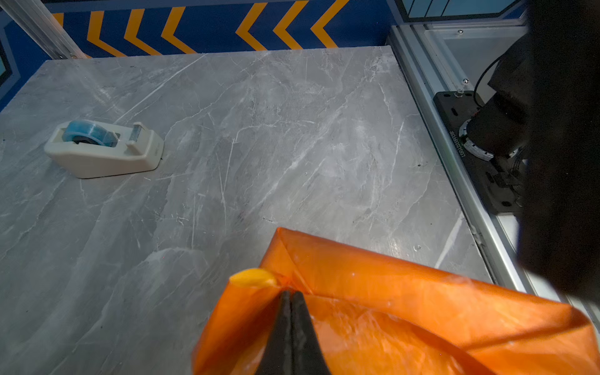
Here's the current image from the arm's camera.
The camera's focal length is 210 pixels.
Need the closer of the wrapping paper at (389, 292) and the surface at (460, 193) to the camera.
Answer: wrapping paper at (389, 292)
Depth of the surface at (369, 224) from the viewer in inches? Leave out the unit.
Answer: 9.9
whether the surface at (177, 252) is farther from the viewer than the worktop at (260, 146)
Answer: No
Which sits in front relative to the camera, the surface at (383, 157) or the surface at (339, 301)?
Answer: surface at (339, 301)
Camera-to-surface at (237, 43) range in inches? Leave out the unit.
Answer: 18.8
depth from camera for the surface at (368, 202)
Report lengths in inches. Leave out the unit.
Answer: 10.4
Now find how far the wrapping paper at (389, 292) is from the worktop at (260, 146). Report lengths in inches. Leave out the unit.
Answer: 10.0
